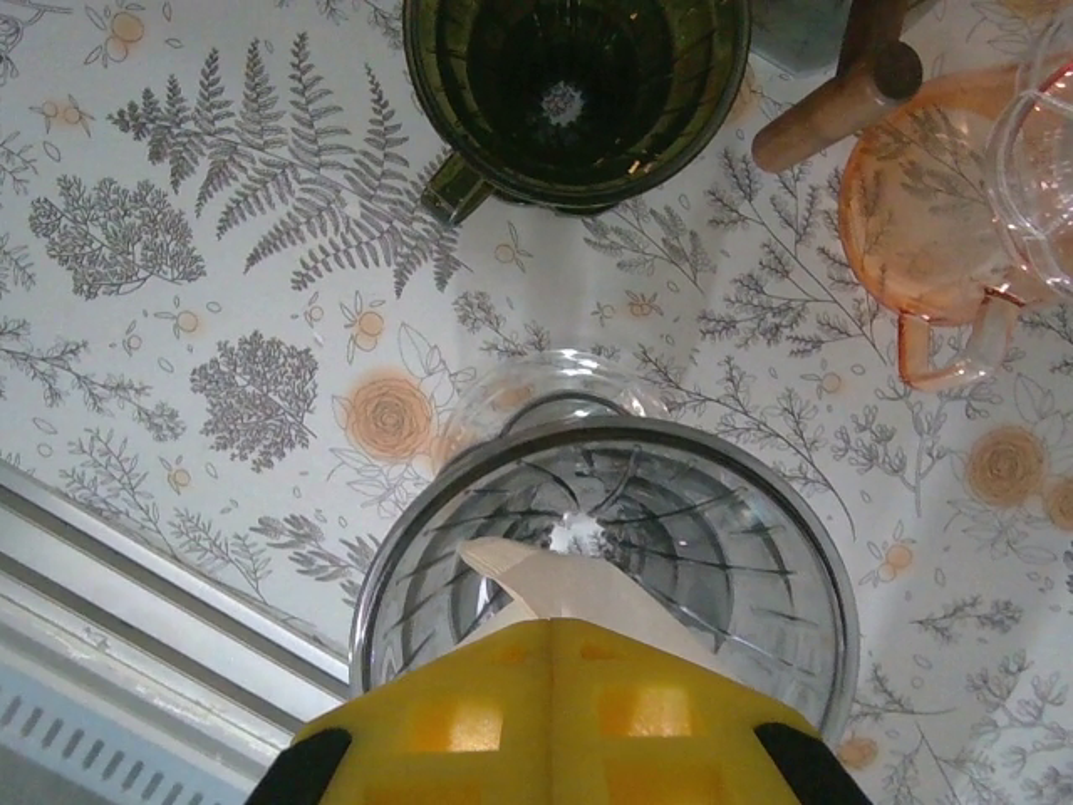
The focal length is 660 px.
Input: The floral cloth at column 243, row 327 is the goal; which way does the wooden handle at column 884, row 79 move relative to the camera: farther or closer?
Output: farther
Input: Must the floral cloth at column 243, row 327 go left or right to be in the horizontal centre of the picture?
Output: right
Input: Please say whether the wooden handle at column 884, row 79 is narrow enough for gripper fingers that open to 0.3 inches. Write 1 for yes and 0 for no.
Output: 0
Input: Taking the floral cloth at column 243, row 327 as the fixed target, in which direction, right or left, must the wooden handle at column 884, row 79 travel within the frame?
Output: left
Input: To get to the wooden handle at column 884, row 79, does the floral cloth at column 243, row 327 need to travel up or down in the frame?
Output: up
